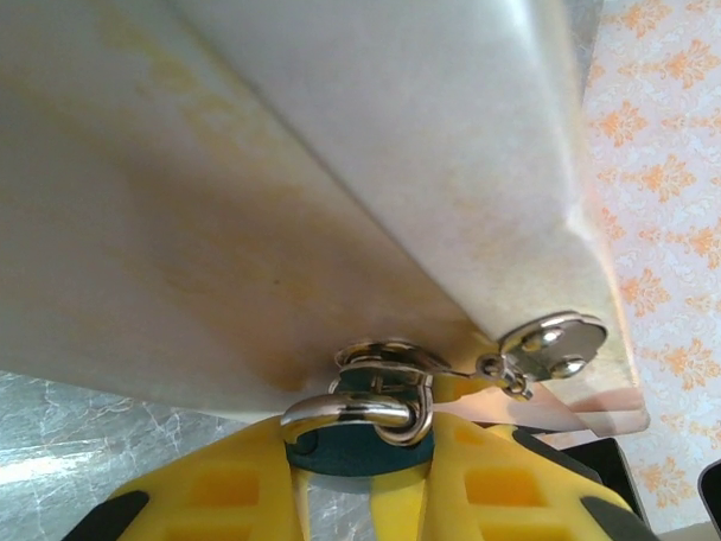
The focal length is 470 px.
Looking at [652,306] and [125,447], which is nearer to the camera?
[125,447]

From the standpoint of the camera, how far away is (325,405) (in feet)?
0.225

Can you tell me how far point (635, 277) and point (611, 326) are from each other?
603 millimetres

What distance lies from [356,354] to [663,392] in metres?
0.614

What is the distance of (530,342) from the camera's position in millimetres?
65

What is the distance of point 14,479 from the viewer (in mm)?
150

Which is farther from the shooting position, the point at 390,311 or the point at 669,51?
the point at 669,51

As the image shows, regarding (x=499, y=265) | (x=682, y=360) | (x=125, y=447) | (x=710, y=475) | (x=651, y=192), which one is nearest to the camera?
(x=499, y=265)

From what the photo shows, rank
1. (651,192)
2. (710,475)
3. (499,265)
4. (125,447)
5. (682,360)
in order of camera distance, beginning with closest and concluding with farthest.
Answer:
(499,265)
(710,475)
(125,447)
(682,360)
(651,192)

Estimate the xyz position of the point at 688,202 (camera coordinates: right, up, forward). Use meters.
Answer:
(0.393, 0.082, 0.557)

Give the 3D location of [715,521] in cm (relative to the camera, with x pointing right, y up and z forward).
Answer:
(9.9, -7.0, 13.0)

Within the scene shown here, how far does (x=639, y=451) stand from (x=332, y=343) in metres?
0.630

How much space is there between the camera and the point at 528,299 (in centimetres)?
5.9

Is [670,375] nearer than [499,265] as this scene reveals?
No

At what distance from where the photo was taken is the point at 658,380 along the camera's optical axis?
0.556 metres

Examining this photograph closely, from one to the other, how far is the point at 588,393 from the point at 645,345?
22.71 inches

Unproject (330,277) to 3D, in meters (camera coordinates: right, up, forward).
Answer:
(-0.004, -0.001, 0.059)

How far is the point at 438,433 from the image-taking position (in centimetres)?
8.0

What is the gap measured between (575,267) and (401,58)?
32 mm

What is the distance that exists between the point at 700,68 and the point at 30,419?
72.7 cm

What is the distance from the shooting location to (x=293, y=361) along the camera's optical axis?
0.260 ft

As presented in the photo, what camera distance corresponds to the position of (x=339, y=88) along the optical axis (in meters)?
0.039

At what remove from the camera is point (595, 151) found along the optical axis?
0.626m
